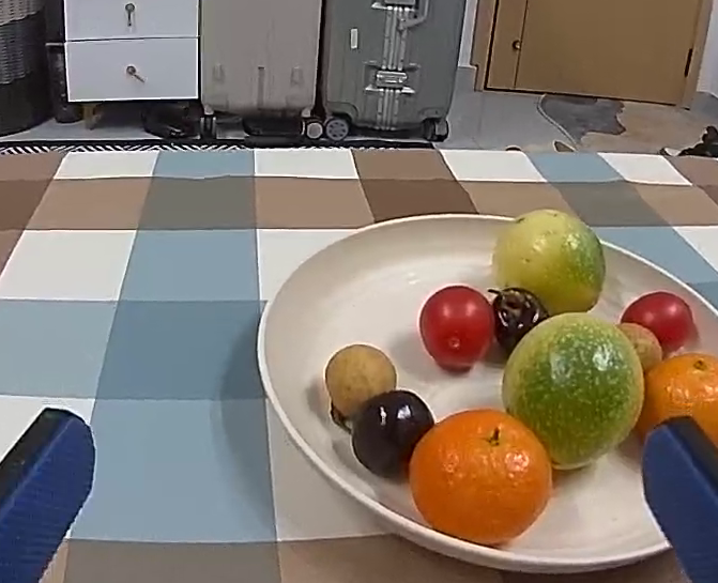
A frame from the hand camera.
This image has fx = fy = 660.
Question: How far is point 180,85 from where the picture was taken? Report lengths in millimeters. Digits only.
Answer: 1698

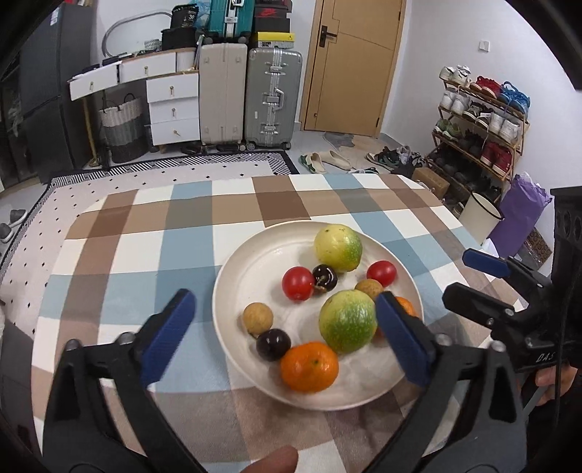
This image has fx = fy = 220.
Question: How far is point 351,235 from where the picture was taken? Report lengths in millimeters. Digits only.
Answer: 219

